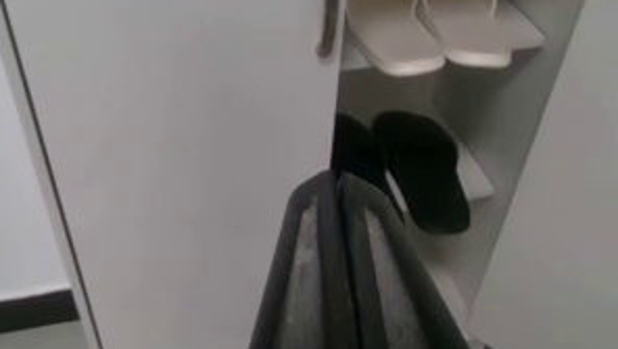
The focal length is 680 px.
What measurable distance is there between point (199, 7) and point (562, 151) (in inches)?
18.30

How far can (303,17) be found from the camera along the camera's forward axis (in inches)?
23.13

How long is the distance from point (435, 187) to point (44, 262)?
642mm

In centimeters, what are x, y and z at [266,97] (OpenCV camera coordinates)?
(-4.0, -6.9, 63.1)

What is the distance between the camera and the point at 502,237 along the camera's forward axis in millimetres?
917

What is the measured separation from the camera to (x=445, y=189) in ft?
3.03

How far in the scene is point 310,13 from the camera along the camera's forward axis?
23.09 inches

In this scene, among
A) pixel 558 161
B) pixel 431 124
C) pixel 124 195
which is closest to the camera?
pixel 124 195

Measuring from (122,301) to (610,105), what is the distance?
0.57 meters

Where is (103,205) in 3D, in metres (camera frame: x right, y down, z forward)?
(-0.198, 0.031, 0.650)

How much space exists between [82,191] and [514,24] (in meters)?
0.52

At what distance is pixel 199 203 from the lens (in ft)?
2.27

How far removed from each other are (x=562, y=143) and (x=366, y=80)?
1.091ft

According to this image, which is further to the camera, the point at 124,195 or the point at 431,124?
the point at 431,124

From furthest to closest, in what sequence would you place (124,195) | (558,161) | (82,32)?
(558,161), (124,195), (82,32)

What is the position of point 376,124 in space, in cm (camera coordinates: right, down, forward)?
(9.9, -7.2, 102.5)

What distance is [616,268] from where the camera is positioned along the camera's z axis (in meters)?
0.82

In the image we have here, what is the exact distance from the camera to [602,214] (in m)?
0.80

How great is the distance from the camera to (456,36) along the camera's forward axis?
0.74 meters

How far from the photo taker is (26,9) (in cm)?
50.4

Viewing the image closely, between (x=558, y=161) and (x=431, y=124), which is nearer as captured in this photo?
(x=558, y=161)

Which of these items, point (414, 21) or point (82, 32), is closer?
point (82, 32)

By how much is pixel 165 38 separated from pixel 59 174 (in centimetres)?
16.2
